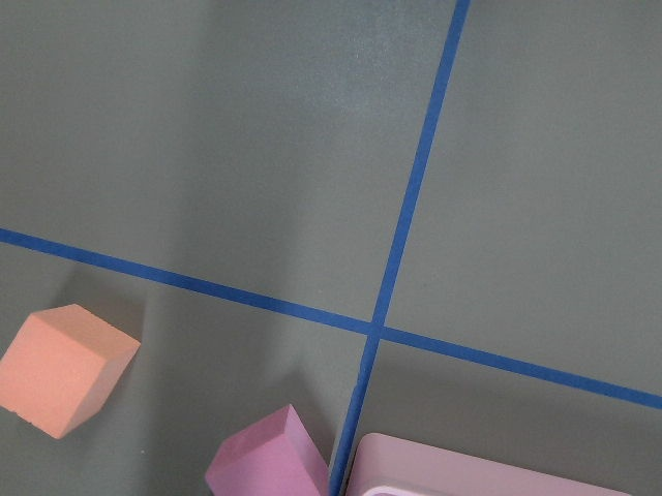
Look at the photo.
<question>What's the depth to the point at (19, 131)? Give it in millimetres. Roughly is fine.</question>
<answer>About 364 mm</answer>
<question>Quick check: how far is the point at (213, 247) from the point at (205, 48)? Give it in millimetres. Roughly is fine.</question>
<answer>About 152 mm</answer>
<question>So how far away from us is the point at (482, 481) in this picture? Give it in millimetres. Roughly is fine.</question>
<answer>About 324 mm</answer>
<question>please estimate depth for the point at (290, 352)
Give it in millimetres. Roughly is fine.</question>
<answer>About 369 mm</answer>
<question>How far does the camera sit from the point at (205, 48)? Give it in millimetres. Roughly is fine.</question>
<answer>About 364 mm</answer>
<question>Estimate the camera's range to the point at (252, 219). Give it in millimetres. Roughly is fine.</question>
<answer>About 367 mm</answer>
